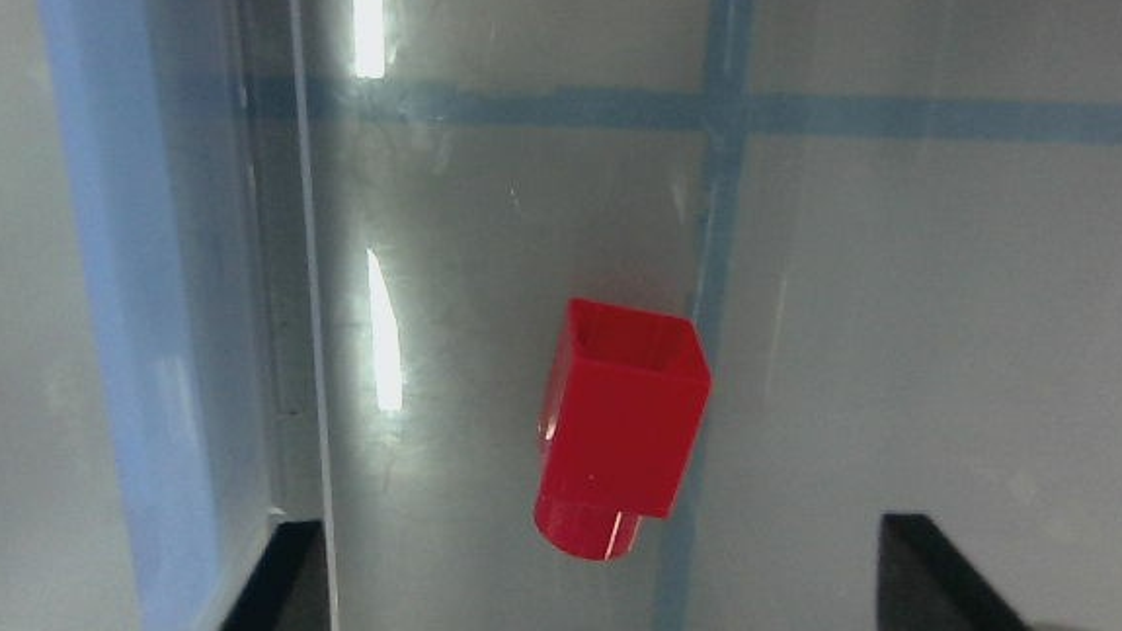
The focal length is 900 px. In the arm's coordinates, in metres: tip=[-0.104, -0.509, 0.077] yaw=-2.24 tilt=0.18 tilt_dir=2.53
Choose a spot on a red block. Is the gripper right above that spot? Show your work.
Red block: at (623, 424)
Going straight down, the gripper lands at: (582, 428)
Gap right in the image ≈ 0.009 m
Gap up in the image ≈ 0.000 m
Image right, in the arm's axes = (cos(yaw), sin(yaw)) = (cos(-2.24), sin(-2.24)) = (-0.620, -0.784)
Image up, in the arm's axes = (-sin(yaw), cos(yaw)) = (0.784, -0.620)
Move = gap right × image right + gap up × image up = 0.009 × (-0.620, -0.784) + 0.000 × (0.784, -0.620) = (-0.006, -0.007) m
Target = tip + move = (-0.104, -0.509) + (-0.006, -0.007) = (-0.110, -0.516) m
Length of the move = √((-0.006)² + (-0.007)²) = 0.009 m
Lined up (within 0.02 m)? 0.009 < 0.02, so yes
